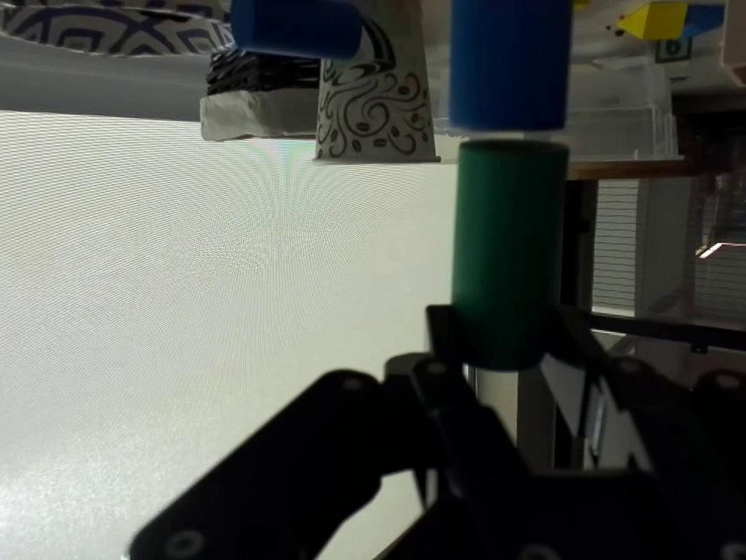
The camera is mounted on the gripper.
Q1. Planning a pinch grasp: is the green block at (x=510, y=241) narrower than the 4 centimeters finger gap? (yes/no)
A1. Yes.

Q2. Looking at this photo, what's the depth of the blue block at (x=510, y=65)? Round it. Tell me briefly.
A2. Estimated at 13 centimeters.

Q3. Give an estimate of the overall length of the green block at (x=510, y=241). Round it. Tell me briefly.
A3. Around 6 centimeters, longest side.

Q4. what depth is the green block at (x=510, y=241) at
Round it. Tell me briefly.
A4. Estimated at 14 centimeters.

